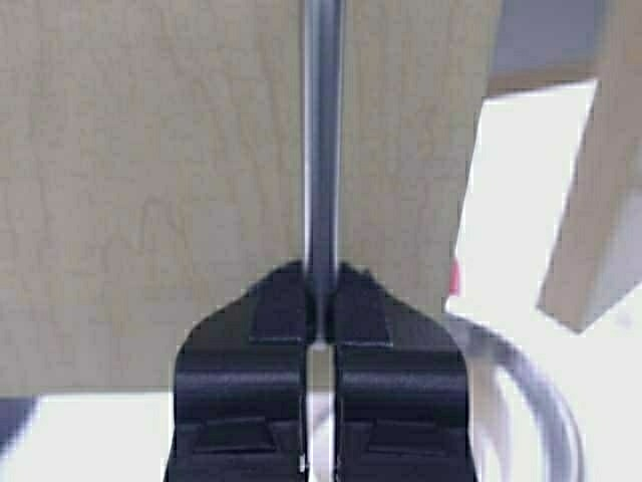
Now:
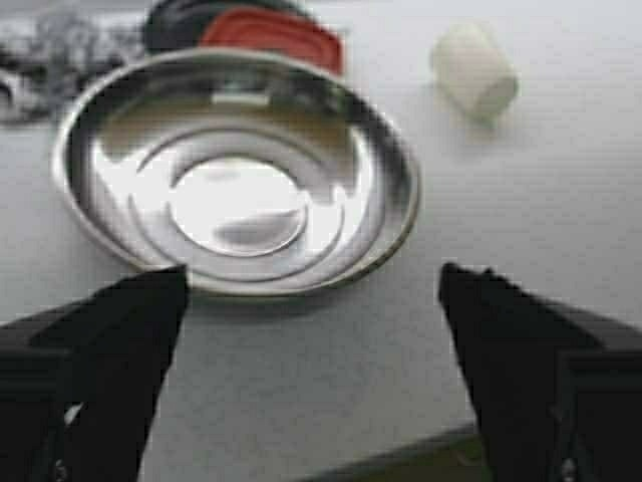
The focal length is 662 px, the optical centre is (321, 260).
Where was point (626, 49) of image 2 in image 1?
out of view
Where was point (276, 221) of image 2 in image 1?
out of view
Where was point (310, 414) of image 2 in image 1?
out of view
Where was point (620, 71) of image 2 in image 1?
out of view
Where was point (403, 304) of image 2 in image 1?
out of view
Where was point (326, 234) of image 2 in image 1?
out of view
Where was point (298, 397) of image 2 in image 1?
out of view
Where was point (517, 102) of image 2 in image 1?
out of view
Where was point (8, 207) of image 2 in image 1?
out of view
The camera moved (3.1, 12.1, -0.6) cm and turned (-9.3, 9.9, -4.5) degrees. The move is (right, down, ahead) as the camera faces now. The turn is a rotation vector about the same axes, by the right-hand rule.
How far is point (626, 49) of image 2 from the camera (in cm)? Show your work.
Match in image 1: out of view, so can't triangulate
Depth ≈ 83.6 cm
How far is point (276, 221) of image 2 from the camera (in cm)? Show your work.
Match in image 1: out of view, so can't triangulate
Depth ≈ 53.3 cm
